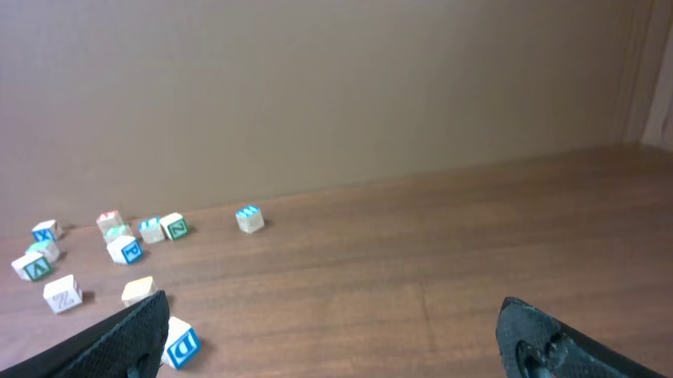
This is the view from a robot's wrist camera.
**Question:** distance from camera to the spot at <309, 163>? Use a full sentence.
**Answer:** Looking through the camera, the spot at <309, 163> is about 61.8 cm away.

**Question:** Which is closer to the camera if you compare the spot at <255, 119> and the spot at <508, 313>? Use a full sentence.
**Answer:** Of the spot at <508, 313> and the spot at <255, 119>, the one nearer the lens is the spot at <508, 313>.

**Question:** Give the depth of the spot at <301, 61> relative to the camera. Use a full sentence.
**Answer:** The spot at <301, 61> has a depth from the camera of 54.7 cm.

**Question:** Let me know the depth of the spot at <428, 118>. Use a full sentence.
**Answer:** The spot at <428, 118> appears at a camera distance of 58.9 cm.

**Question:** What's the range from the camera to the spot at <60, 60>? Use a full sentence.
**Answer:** The range from the camera to the spot at <60, 60> is 53.8 cm.

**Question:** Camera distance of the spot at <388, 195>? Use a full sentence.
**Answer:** The depth of the spot at <388, 195> is 57.1 cm.

